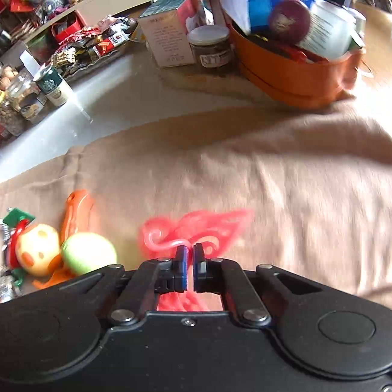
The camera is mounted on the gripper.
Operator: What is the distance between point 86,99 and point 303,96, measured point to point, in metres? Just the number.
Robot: 0.395
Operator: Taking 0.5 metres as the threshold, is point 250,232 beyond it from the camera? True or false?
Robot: false
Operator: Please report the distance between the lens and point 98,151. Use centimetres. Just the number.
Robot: 30.5
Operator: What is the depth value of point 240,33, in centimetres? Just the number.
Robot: 22.2
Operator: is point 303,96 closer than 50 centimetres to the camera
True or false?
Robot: true
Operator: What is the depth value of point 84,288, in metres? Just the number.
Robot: 0.073
